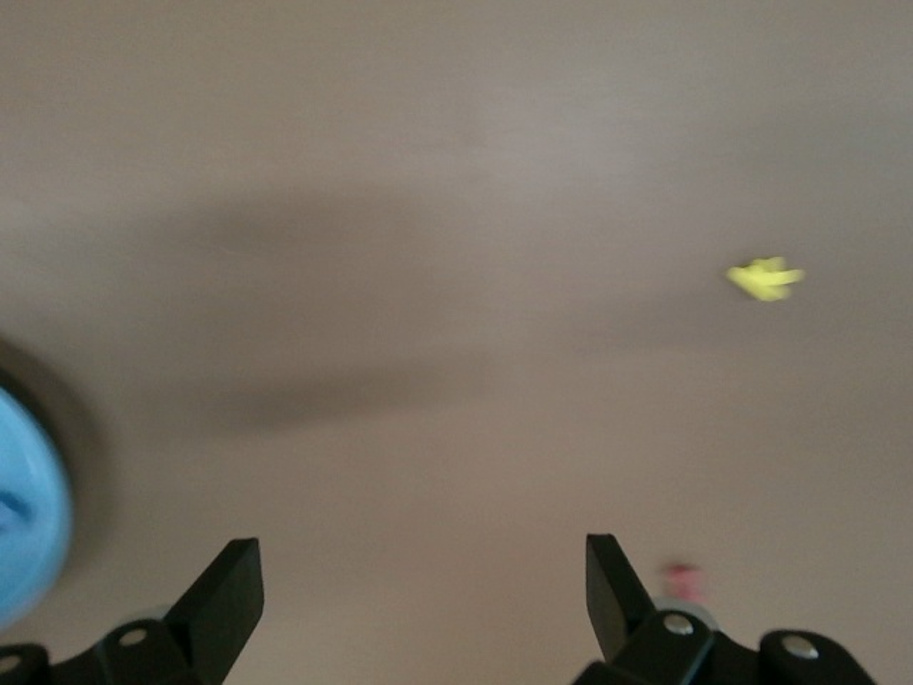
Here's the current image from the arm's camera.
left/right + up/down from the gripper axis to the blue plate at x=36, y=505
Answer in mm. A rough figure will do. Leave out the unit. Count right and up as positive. [-251, -61]
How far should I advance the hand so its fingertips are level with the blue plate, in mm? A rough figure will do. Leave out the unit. 173
